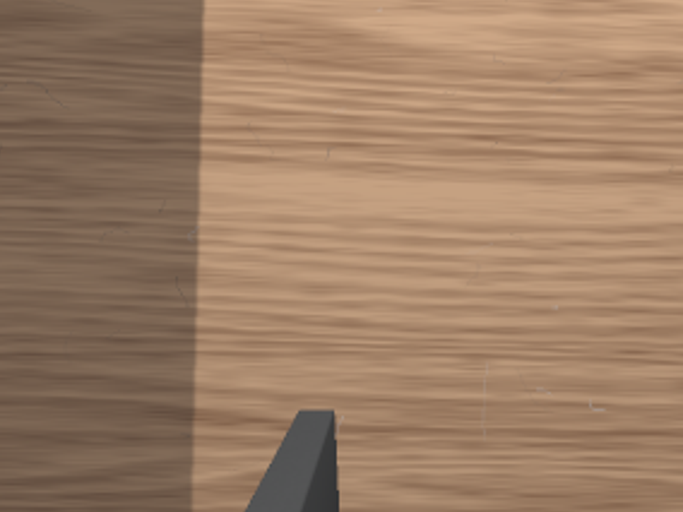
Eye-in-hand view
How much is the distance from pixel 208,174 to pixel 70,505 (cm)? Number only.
11.2

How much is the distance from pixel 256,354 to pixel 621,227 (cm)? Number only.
11.0

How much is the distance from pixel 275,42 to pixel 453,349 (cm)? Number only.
9.9

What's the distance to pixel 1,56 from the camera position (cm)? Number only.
23.5

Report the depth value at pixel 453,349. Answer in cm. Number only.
24.5

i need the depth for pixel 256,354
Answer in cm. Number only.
25.4

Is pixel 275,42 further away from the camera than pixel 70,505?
no

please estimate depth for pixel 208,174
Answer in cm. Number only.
23.8

